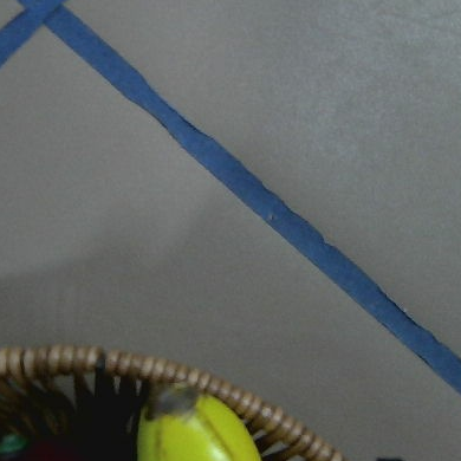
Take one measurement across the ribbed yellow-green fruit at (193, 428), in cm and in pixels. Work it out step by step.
Actual size: about 2.7 cm
Opposite edges: (138, 428), (246, 428)
Size in the image = 246 - 138 = 108 px
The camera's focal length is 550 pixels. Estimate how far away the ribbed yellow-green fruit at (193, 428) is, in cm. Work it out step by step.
Distance from the camera = focal length * actual size / size in the image = 550 * 2.7 / 108 = 13.8 cm
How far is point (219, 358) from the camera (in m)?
0.194
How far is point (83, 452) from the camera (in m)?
0.156
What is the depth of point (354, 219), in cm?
20.1
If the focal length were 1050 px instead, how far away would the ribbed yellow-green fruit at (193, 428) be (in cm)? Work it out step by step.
Distance from the camera = focal length * actual size / size in the image = 1050 * 2.7 / 108 = 26.2 cm
